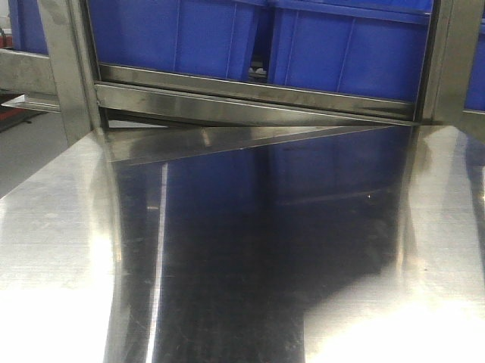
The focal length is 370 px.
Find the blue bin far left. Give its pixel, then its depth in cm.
(28, 32), 70.6 cm
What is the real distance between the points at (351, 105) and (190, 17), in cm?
33.5
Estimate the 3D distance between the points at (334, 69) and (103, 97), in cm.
42.5
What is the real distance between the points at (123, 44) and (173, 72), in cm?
10.6
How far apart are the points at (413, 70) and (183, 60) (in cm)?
42.9
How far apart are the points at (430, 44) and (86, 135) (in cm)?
61.0
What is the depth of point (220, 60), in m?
0.70
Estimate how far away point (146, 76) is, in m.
0.68
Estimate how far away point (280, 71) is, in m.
0.71
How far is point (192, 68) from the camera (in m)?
0.71
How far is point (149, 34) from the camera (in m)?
0.69
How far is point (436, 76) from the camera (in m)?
0.62
